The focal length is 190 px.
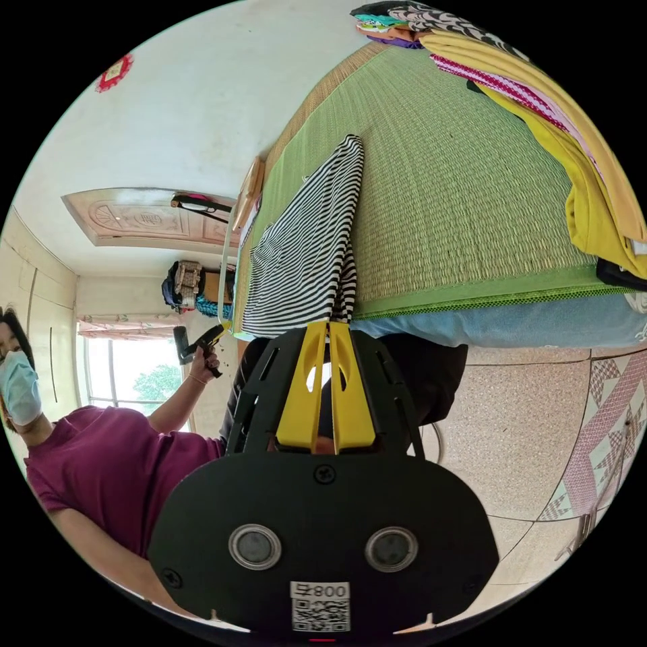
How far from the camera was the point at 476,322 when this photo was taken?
0.463 ft

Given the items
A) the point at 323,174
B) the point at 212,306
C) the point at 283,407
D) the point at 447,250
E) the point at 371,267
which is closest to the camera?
the point at 283,407

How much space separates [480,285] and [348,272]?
0.160 meters

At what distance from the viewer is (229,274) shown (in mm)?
2493

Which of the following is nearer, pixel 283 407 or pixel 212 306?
pixel 283 407

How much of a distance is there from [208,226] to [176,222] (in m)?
0.365

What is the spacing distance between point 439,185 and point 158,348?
388.6 cm

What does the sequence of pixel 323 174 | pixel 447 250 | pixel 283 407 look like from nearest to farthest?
pixel 283 407 → pixel 447 250 → pixel 323 174

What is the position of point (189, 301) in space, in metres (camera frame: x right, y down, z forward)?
(-1.878, -0.360, 2.196)

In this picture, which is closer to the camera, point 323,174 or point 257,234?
point 323,174

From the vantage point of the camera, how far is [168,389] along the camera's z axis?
8.546 feet

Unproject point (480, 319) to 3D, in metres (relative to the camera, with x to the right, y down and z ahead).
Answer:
(0.140, -0.007, 0.136)

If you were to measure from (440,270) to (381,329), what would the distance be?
11.3cm

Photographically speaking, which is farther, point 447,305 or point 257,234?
point 257,234

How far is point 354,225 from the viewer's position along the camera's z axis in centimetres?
25.5

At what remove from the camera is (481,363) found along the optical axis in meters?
0.523

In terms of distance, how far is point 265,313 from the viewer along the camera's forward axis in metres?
0.546

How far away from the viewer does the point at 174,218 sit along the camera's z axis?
51.62 inches

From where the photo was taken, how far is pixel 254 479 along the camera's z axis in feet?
0.137

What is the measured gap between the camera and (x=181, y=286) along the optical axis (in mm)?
1996

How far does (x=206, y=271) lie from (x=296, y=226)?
8.907ft

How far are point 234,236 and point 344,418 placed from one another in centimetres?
231.5

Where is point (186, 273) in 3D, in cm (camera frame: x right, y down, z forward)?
(-184.5, -71.0, 203.8)
